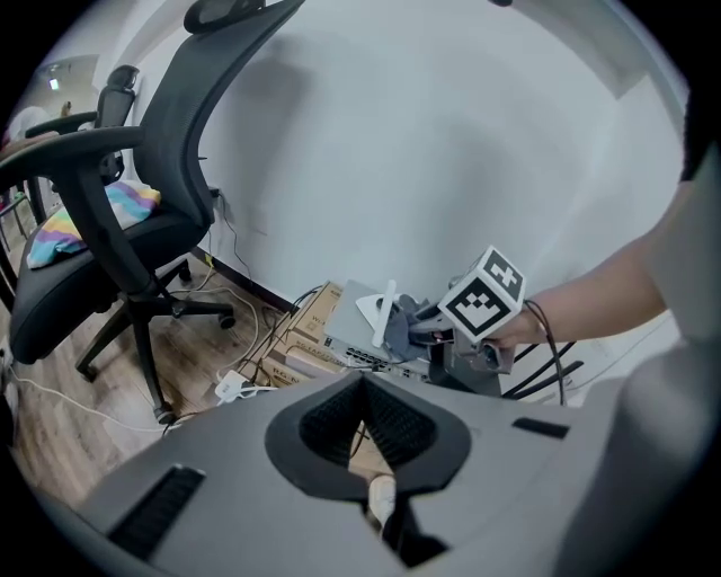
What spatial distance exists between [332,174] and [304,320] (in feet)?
1.260

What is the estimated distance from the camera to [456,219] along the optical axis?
0.388 metres

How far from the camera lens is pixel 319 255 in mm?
541

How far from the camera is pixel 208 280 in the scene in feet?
2.238

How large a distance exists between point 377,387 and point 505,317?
149mm

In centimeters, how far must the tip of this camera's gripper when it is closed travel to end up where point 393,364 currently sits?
23.1

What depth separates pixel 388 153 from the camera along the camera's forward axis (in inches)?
13.69

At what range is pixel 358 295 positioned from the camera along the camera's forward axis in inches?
17.00

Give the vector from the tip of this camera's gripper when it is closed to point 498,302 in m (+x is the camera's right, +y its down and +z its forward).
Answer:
(0.129, -0.039, 0.031)

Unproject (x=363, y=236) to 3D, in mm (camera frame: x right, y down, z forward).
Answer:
(8, -149, 476)

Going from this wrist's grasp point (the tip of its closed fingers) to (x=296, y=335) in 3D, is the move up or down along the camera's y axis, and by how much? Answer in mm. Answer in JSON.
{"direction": "down", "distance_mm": 46}

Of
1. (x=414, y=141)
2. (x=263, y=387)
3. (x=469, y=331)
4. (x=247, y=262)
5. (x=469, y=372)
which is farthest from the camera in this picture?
(x=247, y=262)

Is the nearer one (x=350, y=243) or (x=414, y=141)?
(x=414, y=141)

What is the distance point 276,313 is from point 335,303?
396mm

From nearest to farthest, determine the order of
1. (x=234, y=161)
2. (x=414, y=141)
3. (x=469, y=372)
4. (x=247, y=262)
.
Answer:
(x=469, y=372)
(x=414, y=141)
(x=234, y=161)
(x=247, y=262)

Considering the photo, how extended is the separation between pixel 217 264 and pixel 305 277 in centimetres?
53.0

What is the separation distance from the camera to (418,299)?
1.765 ft

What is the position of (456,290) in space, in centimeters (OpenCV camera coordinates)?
(10.3, 0.3, 16.8)

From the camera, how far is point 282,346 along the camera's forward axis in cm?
40.1

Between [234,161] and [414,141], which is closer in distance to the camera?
[414,141]

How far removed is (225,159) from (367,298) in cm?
69.5

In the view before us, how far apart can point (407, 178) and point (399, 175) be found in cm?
2.1

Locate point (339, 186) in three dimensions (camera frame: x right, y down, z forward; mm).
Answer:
(-56, -273, 416)

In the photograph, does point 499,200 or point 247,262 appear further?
point 247,262

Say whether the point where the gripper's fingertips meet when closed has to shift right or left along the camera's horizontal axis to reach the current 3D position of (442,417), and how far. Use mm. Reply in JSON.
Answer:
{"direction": "right", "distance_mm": 25}

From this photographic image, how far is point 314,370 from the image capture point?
1.136 feet

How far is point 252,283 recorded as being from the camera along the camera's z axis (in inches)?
27.21
